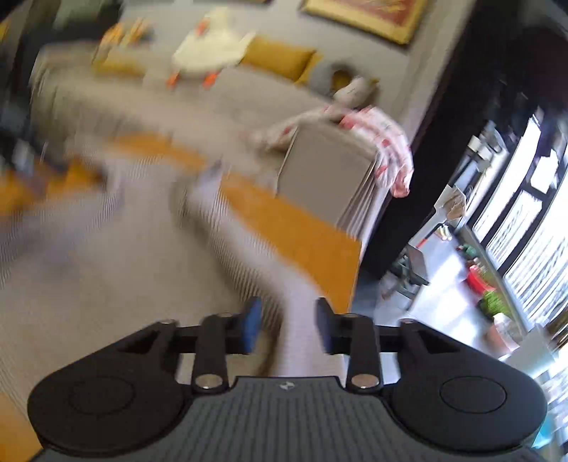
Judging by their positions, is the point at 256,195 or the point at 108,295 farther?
the point at 256,195

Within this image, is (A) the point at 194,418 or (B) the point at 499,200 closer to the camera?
(A) the point at 194,418

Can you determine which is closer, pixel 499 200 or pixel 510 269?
pixel 510 269

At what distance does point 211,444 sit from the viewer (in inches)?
1.46

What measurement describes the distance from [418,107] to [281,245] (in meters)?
0.954

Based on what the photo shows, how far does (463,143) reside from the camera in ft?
3.140

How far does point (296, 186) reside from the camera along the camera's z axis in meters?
0.781

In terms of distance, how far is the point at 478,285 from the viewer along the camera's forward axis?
191.7 cm

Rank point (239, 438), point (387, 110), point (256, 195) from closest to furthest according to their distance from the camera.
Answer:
point (239, 438), point (256, 195), point (387, 110)

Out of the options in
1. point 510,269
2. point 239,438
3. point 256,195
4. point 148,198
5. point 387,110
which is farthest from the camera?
point 510,269

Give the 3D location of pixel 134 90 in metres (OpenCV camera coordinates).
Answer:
(-0.863, -0.856, 1.135)

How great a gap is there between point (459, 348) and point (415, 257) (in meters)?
1.465

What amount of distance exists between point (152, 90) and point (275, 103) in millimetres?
736

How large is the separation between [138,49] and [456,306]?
122.97 inches

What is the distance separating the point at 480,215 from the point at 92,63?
4.588m

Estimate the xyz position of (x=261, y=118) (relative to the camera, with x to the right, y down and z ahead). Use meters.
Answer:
(-0.140, -0.659, 1.311)

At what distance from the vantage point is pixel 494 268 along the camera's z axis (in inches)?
85.92

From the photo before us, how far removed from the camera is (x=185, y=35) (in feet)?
4.764

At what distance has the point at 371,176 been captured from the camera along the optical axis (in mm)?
721

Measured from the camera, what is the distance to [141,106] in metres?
0.942

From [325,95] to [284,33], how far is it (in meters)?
0.603

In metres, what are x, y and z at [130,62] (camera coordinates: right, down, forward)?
(-1.069, -1.224, 1.256)

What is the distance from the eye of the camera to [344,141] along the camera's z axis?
26.94 inches
